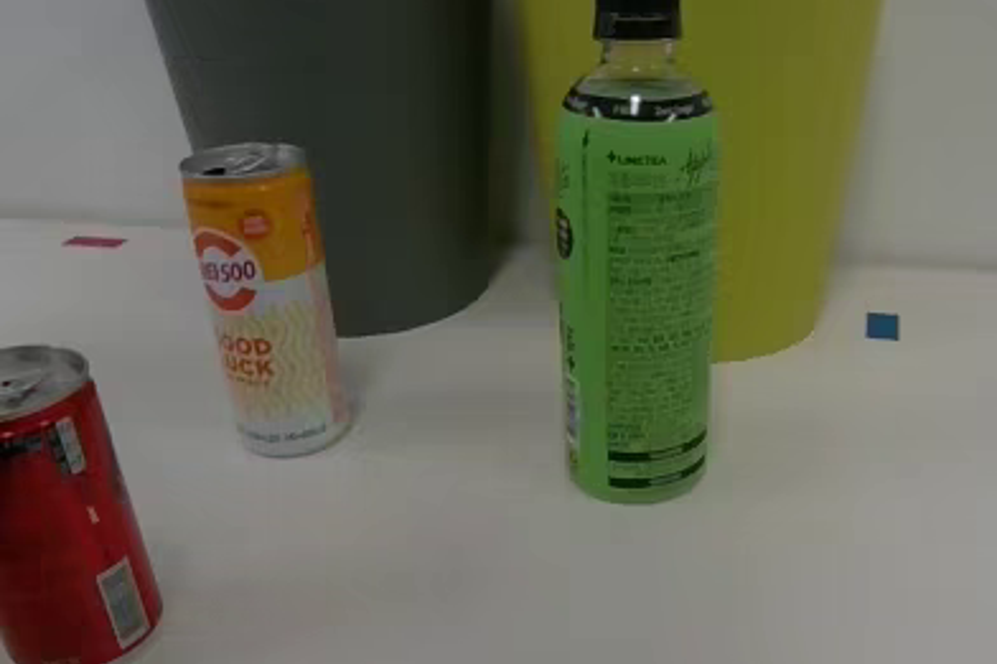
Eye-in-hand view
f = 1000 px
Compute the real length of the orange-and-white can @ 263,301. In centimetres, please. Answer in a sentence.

The true length of the orange-and-white can @ 263,301, not its pixel size, is 14.0 centimetres.

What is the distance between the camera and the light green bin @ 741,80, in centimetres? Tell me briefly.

The depth of the light green bin @ 741,80 is 46.0 centimetres.

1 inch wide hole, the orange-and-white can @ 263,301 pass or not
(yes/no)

no

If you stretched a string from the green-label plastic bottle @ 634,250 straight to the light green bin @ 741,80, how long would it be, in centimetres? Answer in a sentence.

The direct distance between the green-label plastic bottle @ 634,250 and the light green bin @ 741,80 works out to 14.3 centimetres.

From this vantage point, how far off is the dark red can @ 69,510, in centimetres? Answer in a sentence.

In camera coordinates, the dark red can @ 69,510 has a depth of 31.5 centimetres.

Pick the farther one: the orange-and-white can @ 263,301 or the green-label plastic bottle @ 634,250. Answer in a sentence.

In this photo, of the orange-and-white can @ 263,301 and the green-label plastic bottle @ 634,250, the more distant one is the orange-and-white can.

